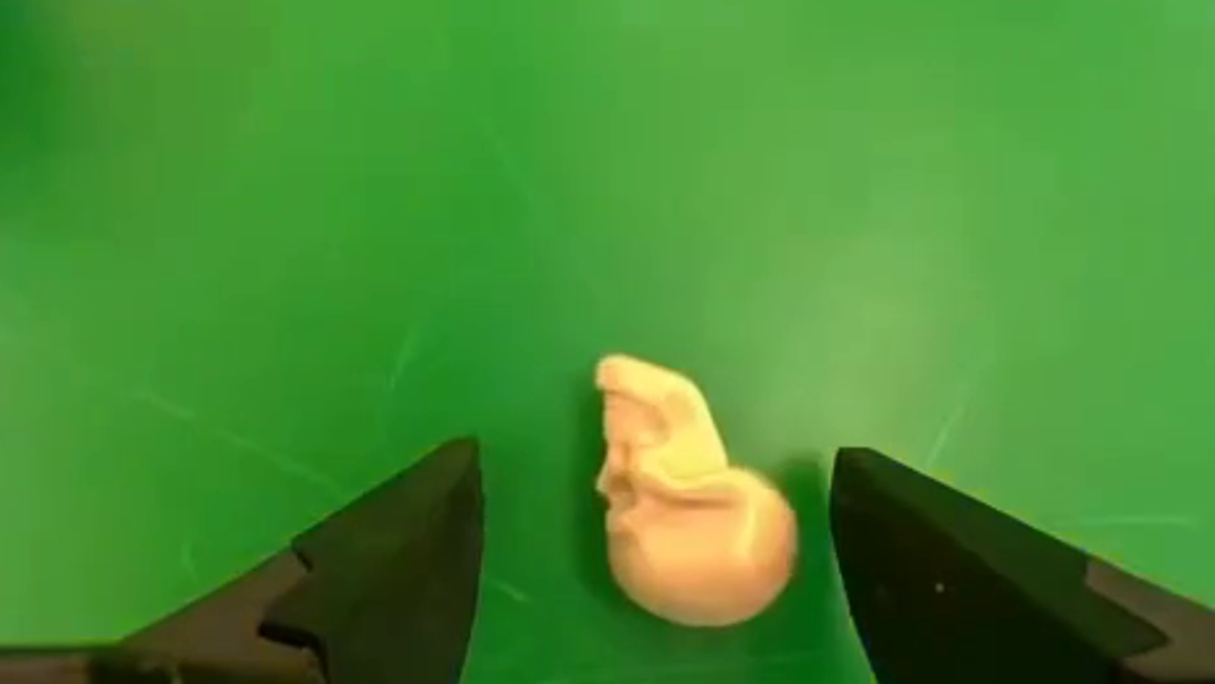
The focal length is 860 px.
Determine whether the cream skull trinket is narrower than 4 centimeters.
yes
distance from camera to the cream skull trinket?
9.8 centimeters
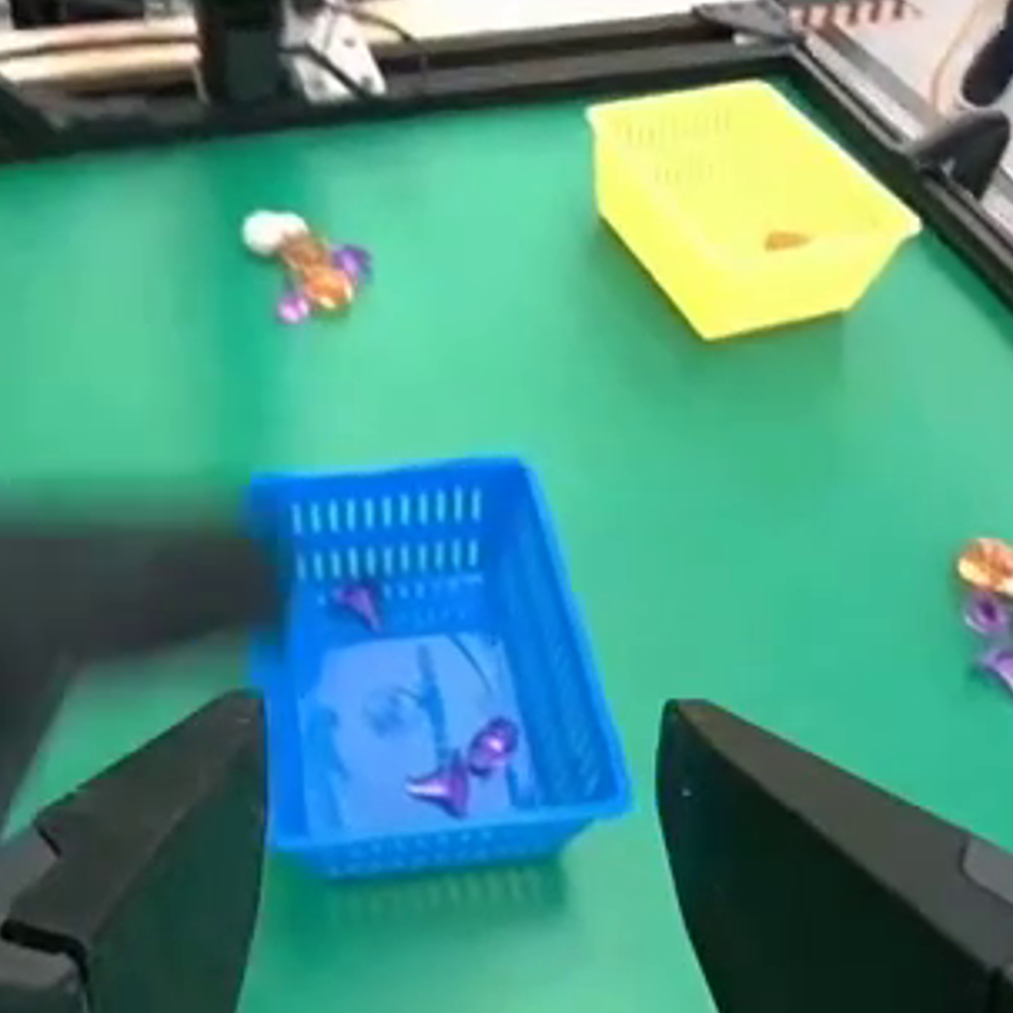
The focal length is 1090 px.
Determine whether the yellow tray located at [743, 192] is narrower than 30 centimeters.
yes
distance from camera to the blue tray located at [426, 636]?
43.1 centimeters
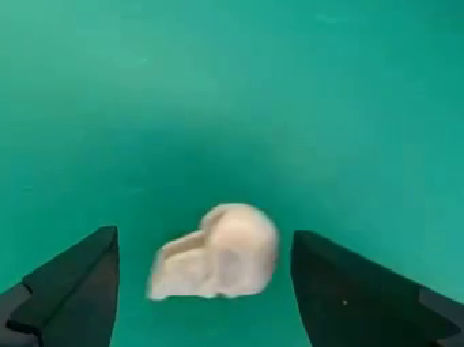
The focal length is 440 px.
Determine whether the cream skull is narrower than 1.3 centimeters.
no
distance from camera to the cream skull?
10.7 centimeters
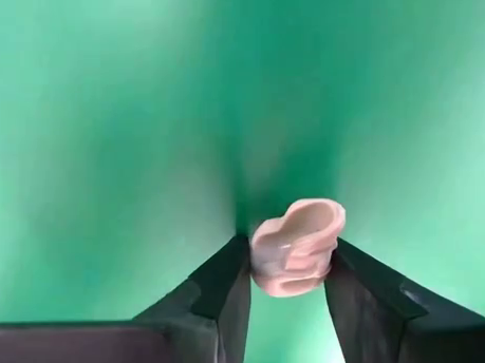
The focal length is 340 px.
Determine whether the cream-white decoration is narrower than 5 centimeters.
yes
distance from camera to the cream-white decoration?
9.1 centimeters
